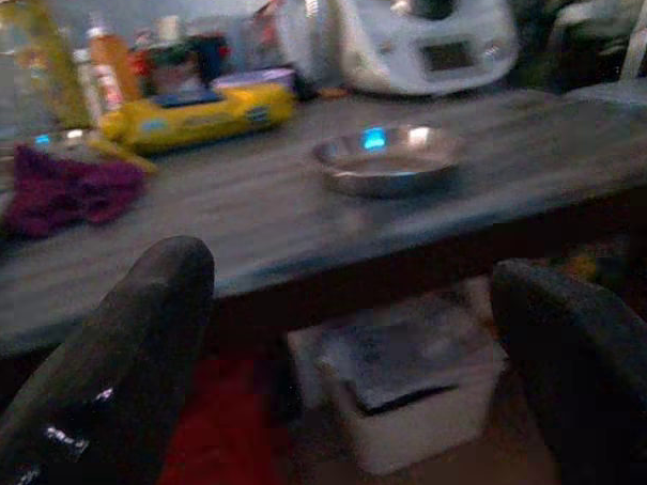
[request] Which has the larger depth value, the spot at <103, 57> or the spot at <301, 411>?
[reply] the spot at <301, 411>
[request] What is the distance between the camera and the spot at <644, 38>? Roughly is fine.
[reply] roughly 664 millimetres
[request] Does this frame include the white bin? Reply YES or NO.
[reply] YES
